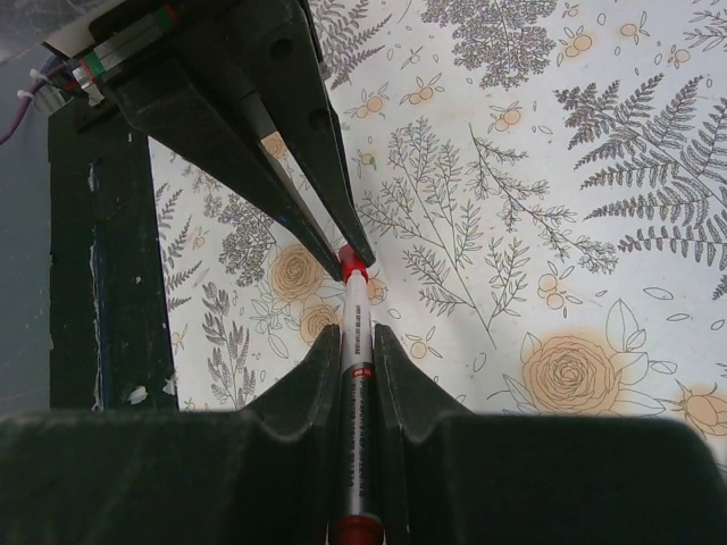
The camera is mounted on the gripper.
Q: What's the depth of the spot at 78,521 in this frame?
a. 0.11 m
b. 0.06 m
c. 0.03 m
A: c
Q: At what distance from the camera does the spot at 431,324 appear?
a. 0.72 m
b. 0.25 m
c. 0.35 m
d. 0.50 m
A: b
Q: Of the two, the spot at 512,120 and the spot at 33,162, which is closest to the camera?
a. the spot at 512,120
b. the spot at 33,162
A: a
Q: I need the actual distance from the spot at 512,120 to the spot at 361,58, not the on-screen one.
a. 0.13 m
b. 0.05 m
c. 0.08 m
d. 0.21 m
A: a
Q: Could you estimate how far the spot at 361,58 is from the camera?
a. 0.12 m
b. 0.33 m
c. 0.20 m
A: b
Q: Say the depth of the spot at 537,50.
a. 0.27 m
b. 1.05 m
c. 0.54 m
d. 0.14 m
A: a
